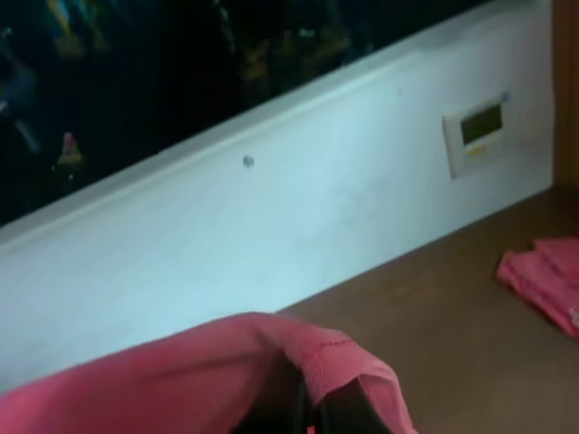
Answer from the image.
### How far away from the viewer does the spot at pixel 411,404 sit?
57.0 cm from the camera.

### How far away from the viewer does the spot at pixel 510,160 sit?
76.0 cm from the camera.

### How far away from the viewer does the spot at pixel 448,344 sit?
62.1 cm from the camera.

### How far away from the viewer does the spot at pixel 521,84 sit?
68.6 cm from the camera.

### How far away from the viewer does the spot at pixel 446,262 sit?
75.5 cm from the camera.

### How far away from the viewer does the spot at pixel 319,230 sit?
75.6 cm from the camera.

